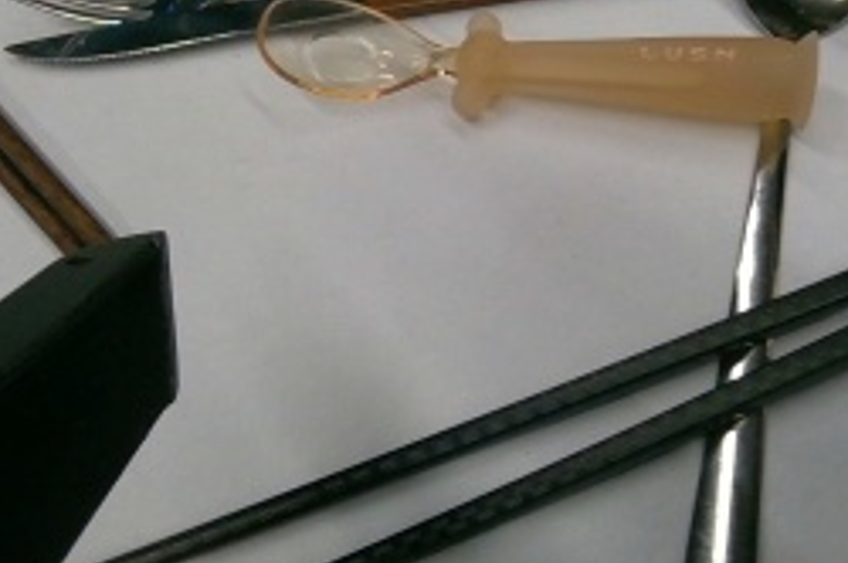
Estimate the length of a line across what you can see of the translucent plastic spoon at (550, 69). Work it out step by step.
True size ≈ 13.8 cm
Edges: (258, 44), (812, 93)
Size in pixels = √((812 − 258)² + (93 − 44)²) = 556 px
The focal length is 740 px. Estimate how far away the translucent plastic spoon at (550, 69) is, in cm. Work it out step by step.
Distance from the camera = focal length × true size ÷ size in pixels = 740 × 13.8 ÷ 556 = 18.4 cm
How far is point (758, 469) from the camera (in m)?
0.122
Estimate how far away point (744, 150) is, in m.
0.161
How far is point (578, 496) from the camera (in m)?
0.122
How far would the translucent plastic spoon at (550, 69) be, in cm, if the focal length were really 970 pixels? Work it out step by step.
Distance from the camera = focal length × true size ÷ size in pixels = 970 × 13.8 ÷ 556 = 24.1 cm
